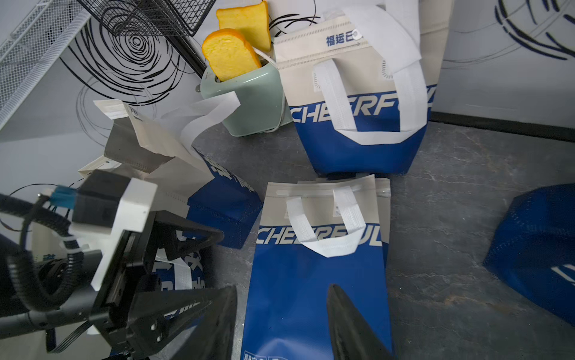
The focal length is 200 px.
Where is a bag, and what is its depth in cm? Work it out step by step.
Location: (348, 61)
Edges: (283, 86), (435, 86)
Apparent size = 435 - 283 = 152 px
Physical size: about 17.9 cm
Depth = focal length * physical size / apparent size = 200 * 17.9 / 152 = 23.6 cm
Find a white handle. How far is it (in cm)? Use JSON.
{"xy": [334, 246], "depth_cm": 26.8}
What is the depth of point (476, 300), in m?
0.30
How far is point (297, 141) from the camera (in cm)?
52.5
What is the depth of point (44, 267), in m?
0.18
